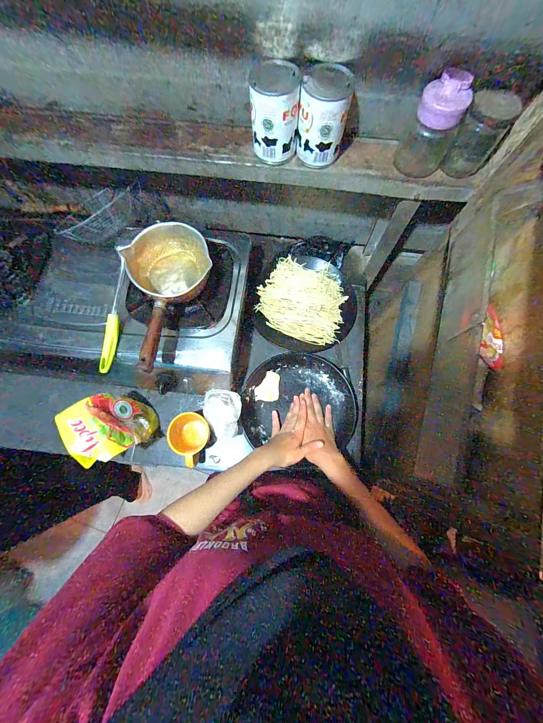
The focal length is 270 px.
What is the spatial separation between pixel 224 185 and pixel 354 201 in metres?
0.312

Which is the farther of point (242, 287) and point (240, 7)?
point (242, 287)

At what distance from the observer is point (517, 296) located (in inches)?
14.13

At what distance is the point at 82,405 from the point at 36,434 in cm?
30.4

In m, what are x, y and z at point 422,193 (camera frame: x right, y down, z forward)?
(0.269, -0.299, 0.488)

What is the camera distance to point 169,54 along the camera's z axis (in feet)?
1.379

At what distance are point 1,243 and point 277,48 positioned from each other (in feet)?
2.113

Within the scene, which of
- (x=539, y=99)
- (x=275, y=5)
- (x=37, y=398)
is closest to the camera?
(x=275, y=5)

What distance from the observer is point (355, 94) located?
40.9 cm

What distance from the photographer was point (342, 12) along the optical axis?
34.4cm

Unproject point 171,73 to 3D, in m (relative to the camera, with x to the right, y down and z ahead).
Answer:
(-0.161, -0.463, 0.440)

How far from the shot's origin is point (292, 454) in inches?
20.96

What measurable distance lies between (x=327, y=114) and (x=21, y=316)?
72.5 cm

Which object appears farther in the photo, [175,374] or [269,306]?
[269,306]

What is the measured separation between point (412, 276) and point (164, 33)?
2.051ft

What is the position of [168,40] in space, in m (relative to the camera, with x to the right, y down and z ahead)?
(-0.152, -0.476, 0.406)

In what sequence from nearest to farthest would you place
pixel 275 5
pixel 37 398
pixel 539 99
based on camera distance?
pixel 275 5 → pixel 539 99 → pixel 37 398

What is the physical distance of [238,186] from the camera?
2.132ft

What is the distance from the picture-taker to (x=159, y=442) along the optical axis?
0.632m

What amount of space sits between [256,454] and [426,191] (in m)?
0.573

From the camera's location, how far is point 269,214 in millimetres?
693

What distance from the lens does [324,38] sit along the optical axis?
1.199ft
